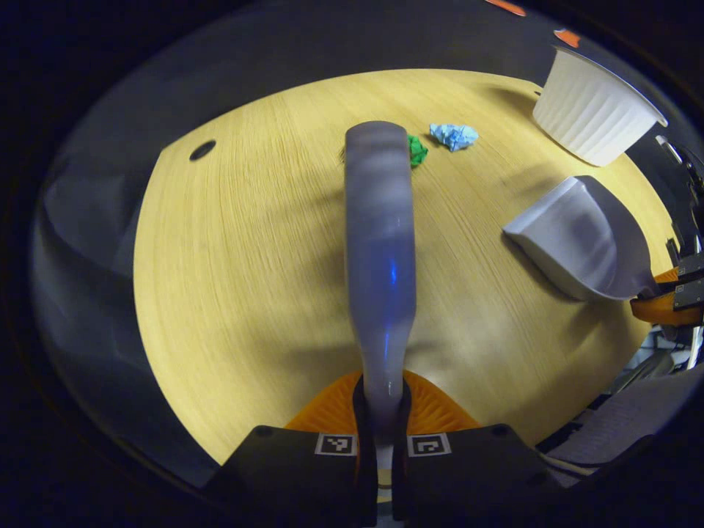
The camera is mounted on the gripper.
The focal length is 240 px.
(1) the depth at the wooden desktop near (243,257)? Use centimeters. Format: JSON
Solution: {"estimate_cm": 23.1}
(2) Need depth of the blue paper wad near (453,136) from the camera. Use centimeters. Format: JSON
Solution: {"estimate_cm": 24.2}
(3) In this picture, how far from the camera is the broom near (380,242)? Use centimeters. Format: JSON
Solution: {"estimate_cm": 10.4}
(4) depth of the green paper wad near (416,150)
Use centimeters. Format: JSON
Solution: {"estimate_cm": 23.2}
(5) What's the distance to the surface at (550,380) from the camera position? Use centimeters. Format: JSON
Solution: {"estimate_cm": 15.8}
(6) depth from camera for the surface at (394,393)
Use centimeters. Format: JSON
Solution: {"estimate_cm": 9.9}
